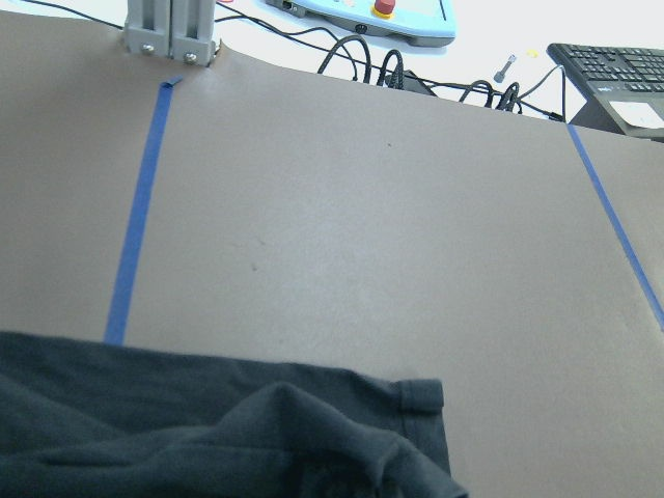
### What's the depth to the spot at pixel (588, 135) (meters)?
0.511 meters

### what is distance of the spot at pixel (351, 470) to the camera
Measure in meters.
0.231 meters

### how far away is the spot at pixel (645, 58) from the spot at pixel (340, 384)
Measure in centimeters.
95.3 centimeters

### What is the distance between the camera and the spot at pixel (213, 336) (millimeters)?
270 millimeters

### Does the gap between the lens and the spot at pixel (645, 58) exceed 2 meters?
no

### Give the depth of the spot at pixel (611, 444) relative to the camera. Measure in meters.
0.302 meters

